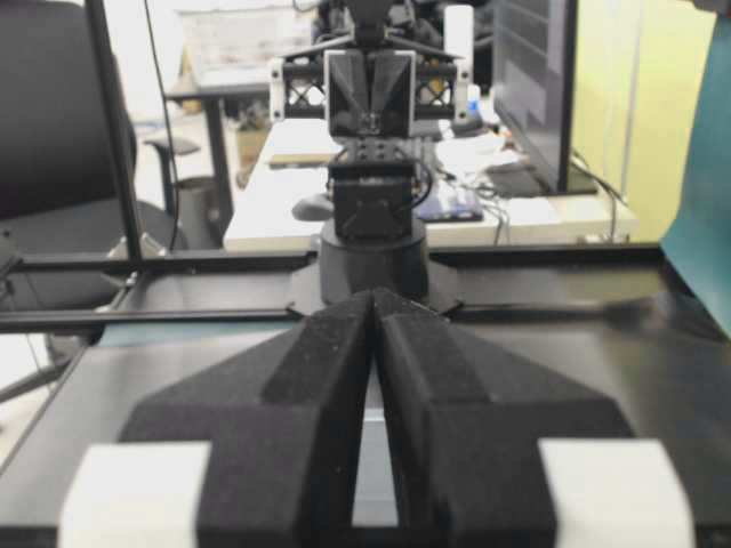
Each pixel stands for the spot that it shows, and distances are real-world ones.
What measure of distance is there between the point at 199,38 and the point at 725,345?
5.724 ft

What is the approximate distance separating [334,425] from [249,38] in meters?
2.140

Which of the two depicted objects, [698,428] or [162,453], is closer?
[162,453]

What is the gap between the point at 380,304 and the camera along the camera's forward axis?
0.467 feet

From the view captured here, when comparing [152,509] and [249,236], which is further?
[249,236]

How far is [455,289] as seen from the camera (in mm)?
806

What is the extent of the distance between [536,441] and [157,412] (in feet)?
0.138

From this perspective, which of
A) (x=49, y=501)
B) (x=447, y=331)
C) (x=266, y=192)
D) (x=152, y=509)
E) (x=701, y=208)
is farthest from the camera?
(x=266, y=192)

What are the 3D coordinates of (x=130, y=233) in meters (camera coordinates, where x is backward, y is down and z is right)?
(-0.874, -0.060, -0.271)

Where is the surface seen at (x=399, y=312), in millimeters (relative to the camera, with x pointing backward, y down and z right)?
(-134, 5, 7)

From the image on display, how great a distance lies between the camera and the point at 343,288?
2.495 ft

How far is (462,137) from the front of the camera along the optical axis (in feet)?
5.141

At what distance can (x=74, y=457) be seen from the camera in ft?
1.917

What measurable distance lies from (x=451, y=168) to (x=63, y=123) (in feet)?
2.875

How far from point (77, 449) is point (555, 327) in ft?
1.496

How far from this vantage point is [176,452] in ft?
0.260

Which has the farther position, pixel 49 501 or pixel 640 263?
pixel 640 263

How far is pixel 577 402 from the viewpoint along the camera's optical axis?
85mm

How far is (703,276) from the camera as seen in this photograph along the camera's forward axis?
0.798 meters

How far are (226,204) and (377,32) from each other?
1.655 metres

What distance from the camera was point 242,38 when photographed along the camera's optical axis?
2.088m

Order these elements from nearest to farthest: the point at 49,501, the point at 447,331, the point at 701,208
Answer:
the point at 447,331 → the point at 49,501 → the point at 701,208

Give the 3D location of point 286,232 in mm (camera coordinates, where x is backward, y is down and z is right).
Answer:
(-1092, -77, -110)
